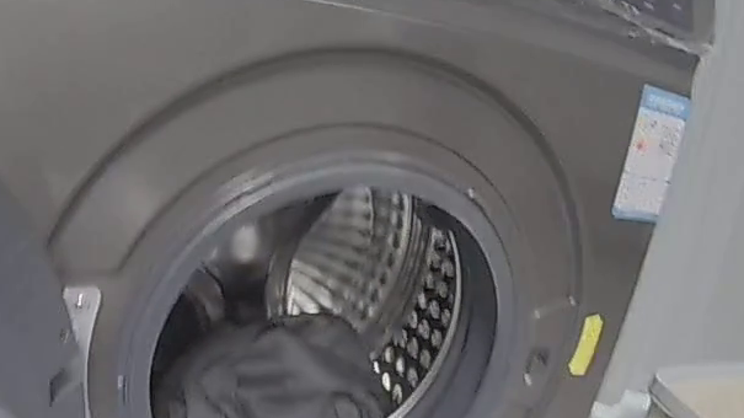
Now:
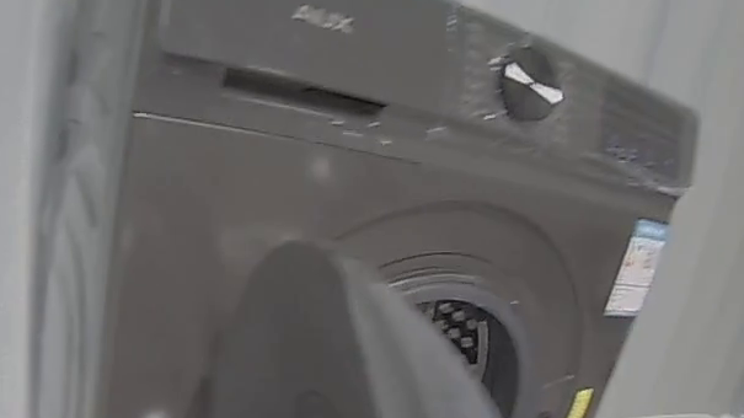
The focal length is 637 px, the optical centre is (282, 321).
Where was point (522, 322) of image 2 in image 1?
[487, 223]
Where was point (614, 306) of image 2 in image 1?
[624, 206]
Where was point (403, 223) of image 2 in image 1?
[284, 81]
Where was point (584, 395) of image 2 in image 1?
[593, 325]
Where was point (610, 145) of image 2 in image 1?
out of view
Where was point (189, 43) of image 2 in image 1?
out of view
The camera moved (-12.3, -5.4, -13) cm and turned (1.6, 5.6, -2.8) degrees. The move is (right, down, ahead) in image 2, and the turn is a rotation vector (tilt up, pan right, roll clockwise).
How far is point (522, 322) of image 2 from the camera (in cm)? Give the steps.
In image 1: (487, 223)
Lens distortion: too large to triangulate
Depth by eye ≈ 59.8 cm
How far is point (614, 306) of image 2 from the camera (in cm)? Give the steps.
In image 1: (624, 206)
Lens distortion: too large to triangulate
Depth by eye ≈ 64.9 cm
